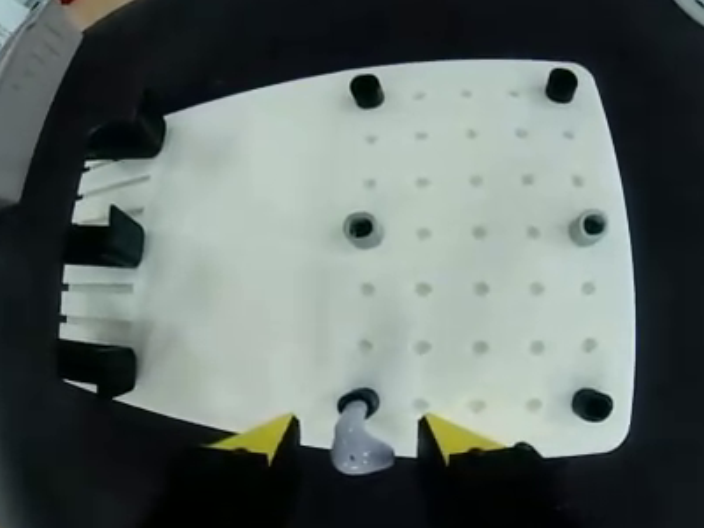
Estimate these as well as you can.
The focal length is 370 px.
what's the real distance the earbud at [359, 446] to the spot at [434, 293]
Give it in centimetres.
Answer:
5.9 centimetres
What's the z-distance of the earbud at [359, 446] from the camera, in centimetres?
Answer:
9.2 centimetres
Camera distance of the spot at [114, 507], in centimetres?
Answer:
15.5 centimetres
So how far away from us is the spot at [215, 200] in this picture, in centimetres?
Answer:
16.0 centimetres
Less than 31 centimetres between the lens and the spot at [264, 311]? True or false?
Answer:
True
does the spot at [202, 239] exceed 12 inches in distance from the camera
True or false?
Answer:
False
